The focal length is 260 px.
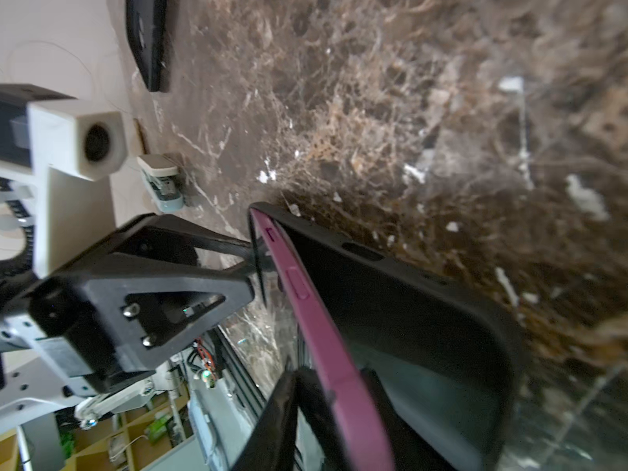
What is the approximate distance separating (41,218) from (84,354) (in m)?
0.068

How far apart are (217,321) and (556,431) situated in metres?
0.154

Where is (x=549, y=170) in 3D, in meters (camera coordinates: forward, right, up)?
(0.057, 0.054, 0.014)

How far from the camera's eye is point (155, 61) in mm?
276

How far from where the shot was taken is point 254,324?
0.804 ft

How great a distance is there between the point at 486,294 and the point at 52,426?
119.6cm

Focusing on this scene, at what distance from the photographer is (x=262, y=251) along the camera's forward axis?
0.587 feet

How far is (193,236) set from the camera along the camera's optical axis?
7.24 inches

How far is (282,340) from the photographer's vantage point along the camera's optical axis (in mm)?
203

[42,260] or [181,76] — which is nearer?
[42,260]

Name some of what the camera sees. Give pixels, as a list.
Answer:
- soft black phone case [422,326]

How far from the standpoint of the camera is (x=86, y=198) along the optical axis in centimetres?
16.0

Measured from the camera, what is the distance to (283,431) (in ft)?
0.231

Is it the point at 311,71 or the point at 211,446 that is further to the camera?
the point at 211,446

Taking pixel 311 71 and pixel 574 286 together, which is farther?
pixel 311 71

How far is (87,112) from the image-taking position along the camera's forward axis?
0.132 m

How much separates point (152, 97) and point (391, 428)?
0.425 metres

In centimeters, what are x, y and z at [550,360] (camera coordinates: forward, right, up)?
(6.5, 6.2, -3.1)
